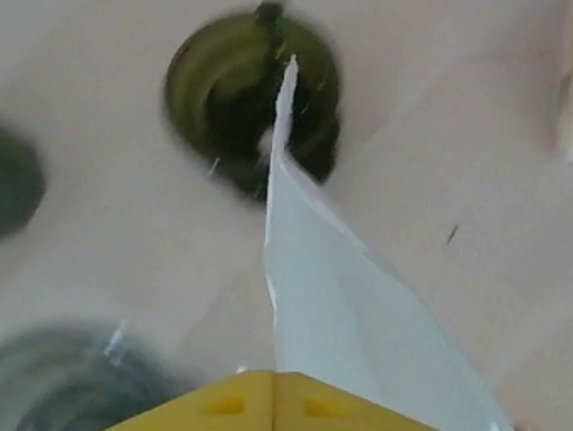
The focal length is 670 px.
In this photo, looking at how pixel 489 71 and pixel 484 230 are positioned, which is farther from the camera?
pixel 489 71

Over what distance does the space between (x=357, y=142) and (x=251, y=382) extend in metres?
0.370

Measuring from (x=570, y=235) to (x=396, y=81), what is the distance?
150mm

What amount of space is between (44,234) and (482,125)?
308 mm

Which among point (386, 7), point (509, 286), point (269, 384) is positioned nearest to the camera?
point (269, 384)

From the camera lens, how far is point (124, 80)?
48.8cm

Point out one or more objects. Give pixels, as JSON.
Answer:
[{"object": "coffee filter", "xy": [347, 303]}]

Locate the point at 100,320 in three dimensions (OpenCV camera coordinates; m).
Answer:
(-0.122, 0.068, 0.438)

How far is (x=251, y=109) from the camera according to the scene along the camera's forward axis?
440 mm

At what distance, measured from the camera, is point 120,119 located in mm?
479

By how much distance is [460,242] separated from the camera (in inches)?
16.48

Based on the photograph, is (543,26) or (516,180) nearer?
(516,180)

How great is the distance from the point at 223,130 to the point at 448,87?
0.512 ft

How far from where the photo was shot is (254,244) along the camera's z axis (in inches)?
17.23

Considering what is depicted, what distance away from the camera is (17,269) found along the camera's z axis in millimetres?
457

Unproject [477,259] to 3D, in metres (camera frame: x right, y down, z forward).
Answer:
(0.117, 0.026, 0.414)

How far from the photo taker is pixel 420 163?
437 millimetres

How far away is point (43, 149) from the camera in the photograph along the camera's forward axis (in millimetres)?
481
